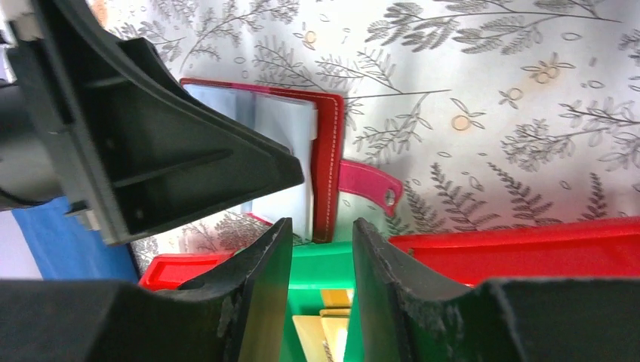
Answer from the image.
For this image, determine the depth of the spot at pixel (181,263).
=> approximately 0.286 m
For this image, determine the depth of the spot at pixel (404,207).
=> approximately 0.202 m
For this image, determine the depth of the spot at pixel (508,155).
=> approximately 0.165 m
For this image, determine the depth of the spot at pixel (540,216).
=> approximately 0.164 m
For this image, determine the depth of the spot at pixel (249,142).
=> approximately 0.149 m
